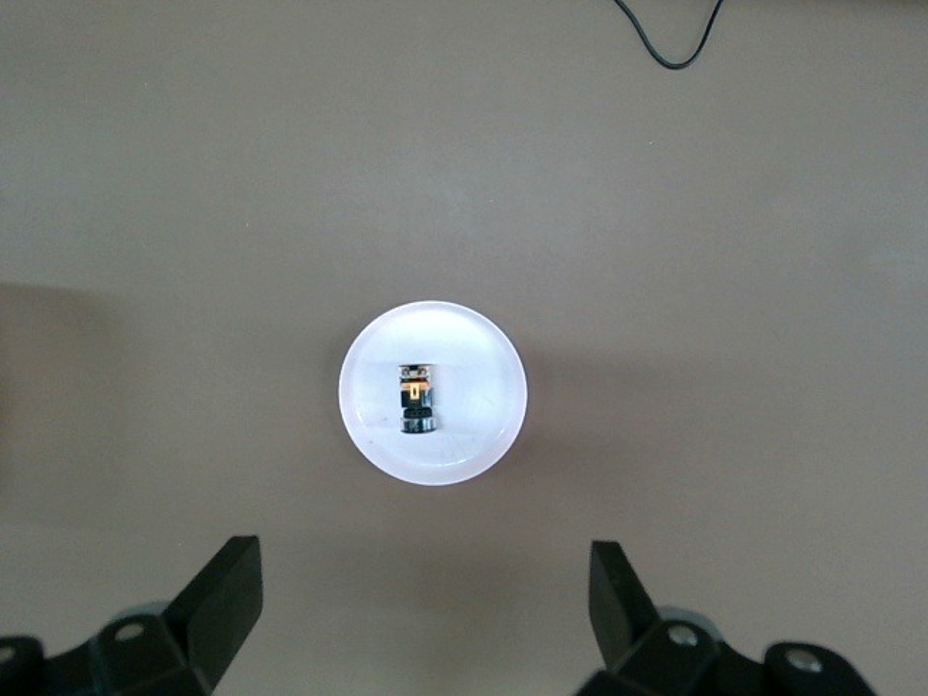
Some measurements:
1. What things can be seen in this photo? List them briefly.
White round dish, small electronic-looking part, dark cable, black gripper fingers
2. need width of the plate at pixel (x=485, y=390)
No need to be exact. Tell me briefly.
Somewhere near 19 cm.
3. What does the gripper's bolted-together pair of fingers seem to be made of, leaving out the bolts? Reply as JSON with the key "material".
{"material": "plastic or coated metal"}
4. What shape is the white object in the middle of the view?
It is round.
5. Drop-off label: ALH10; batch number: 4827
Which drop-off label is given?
ALH10
